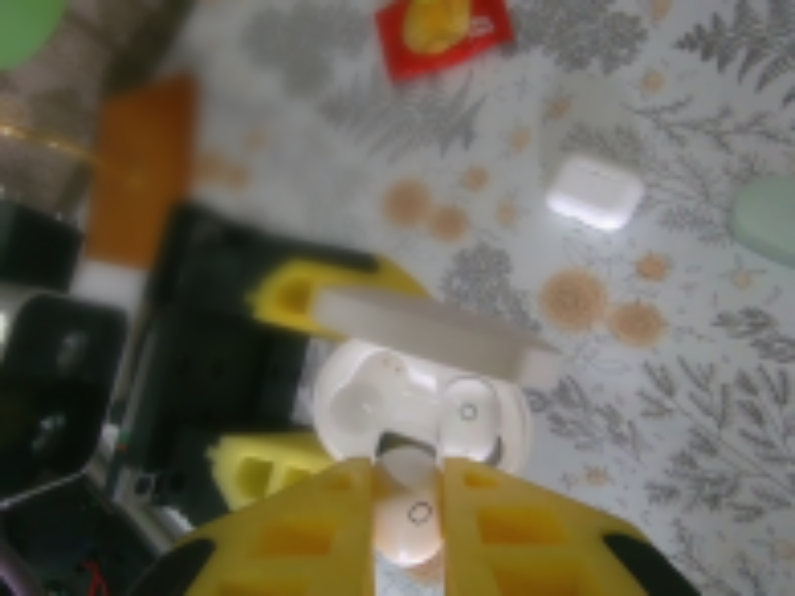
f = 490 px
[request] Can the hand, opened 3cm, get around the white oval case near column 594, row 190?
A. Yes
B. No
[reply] B
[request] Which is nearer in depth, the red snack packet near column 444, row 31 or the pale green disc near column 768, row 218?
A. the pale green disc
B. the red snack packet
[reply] A
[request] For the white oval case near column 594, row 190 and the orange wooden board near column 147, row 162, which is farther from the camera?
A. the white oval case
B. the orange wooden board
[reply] B
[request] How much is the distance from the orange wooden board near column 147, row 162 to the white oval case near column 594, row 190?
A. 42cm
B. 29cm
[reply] A
